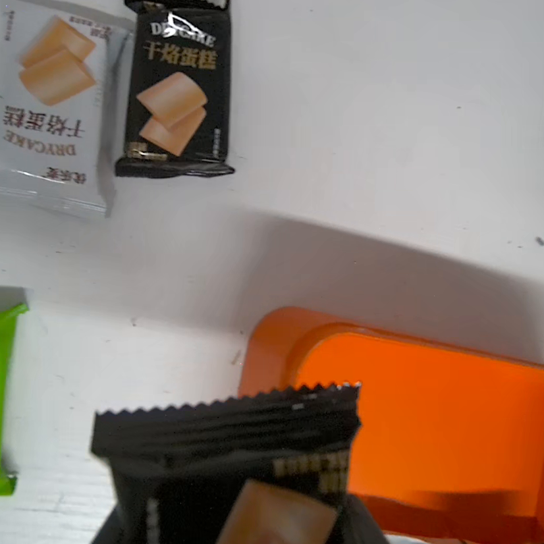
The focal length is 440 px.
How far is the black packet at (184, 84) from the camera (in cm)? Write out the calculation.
True size ≈ 4.3 cm
Endpoints: (129, 82), (230, 86)
Size in the image = √((230 - 129)² + (86 - 82)²) = 101 px
Distance = focal length · true size / size in the image = 440 · 4.3 / 101 = 18.7 cm
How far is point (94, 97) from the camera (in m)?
0.184
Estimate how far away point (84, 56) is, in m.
0.183
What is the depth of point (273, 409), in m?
0.091
